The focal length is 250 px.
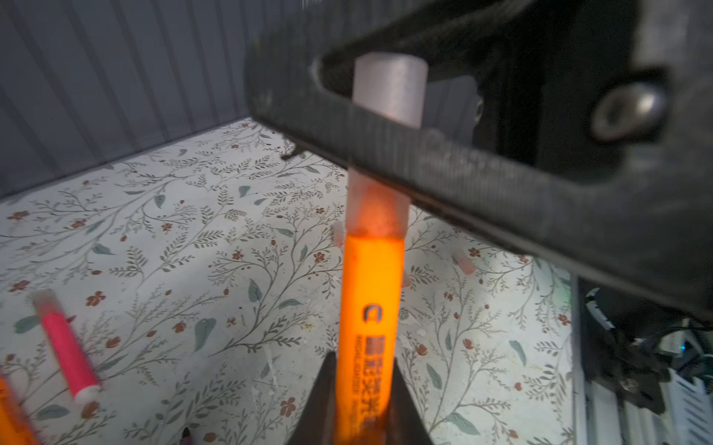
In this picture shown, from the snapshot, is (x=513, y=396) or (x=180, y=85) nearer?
(x=513, y=396)

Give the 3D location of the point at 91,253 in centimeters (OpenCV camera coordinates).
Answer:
(-32.3, 3.6, 30.5)

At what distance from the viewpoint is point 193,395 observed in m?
0.22

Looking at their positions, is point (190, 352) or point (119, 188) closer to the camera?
point (190, 352)

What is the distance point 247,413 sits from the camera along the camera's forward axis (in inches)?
8.58

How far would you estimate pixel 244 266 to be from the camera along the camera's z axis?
31.9 centimetres

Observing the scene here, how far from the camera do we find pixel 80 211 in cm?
34.6

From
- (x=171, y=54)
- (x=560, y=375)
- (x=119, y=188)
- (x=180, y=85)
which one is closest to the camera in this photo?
(x=560, y=375)

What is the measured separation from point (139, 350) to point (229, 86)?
1.769ft

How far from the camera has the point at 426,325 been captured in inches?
11.58

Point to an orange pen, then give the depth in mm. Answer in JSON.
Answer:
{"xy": [370, 307], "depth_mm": 60}

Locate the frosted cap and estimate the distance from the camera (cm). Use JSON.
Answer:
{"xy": [388, 96], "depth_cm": 5.4}

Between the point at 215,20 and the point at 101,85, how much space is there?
0.23 meters

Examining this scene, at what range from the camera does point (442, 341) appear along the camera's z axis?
0.28 meters

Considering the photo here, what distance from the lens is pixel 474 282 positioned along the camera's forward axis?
0.35m

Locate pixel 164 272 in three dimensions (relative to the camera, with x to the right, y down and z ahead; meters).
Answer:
(-0.231, 0.056, 0.299)

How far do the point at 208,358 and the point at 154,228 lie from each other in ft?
0.66

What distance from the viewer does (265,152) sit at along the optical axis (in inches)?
20.00

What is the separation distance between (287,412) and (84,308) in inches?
9.36
